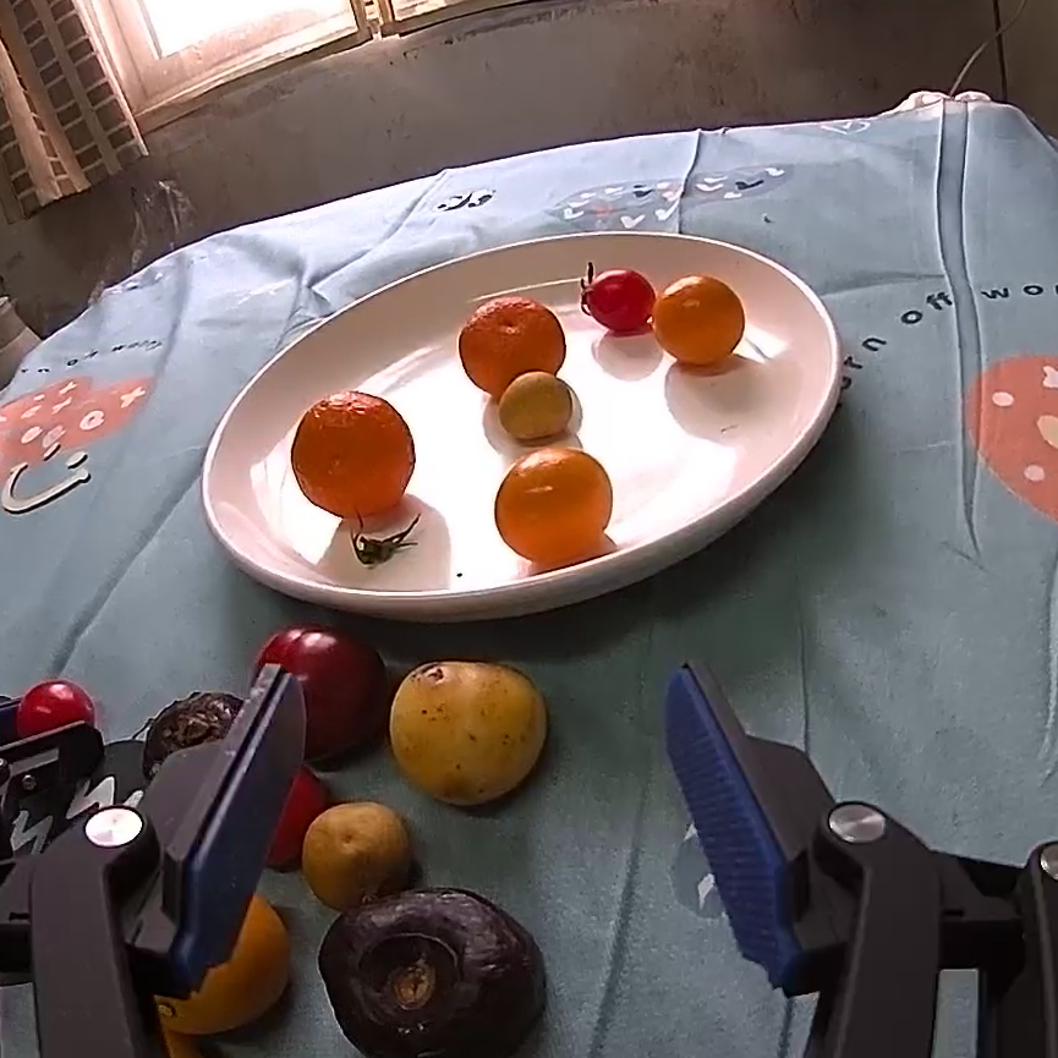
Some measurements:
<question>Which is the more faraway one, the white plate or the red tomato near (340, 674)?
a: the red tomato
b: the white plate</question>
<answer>b</answer>
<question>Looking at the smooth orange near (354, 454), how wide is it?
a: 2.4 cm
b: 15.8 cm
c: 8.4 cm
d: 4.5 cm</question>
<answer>d</answer>
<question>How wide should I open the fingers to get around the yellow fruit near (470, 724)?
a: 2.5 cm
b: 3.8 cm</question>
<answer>b</answer>
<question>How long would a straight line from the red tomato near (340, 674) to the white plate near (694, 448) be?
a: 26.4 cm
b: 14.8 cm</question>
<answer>b</answer>
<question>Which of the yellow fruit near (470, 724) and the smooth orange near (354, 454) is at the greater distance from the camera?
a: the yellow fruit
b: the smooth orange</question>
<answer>b</answer>
